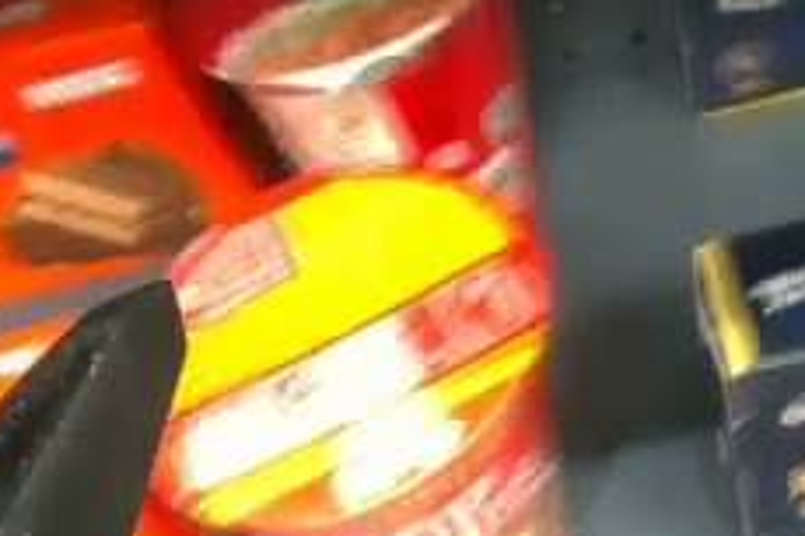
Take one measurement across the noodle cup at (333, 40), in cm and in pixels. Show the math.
Actual span ≈ 9.1 cm
Edge pixels: (194, 53), (515, 25)
Span in pixels = sqrt((515 - 194)^2 + (53 - 25)^2) = 322 px
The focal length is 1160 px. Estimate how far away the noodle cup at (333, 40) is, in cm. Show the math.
Depth = focal length * actual span / span in pixels = 1160 * 9.1 / 322 = 32.8 cm
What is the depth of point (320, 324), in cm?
25.1
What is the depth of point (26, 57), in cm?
35.2
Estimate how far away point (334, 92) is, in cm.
31.1
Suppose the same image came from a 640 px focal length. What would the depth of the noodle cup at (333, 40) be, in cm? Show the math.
Depth = focal length * actual span / span in pixels = 640 * 9.1 / 322 = 18.1 cm
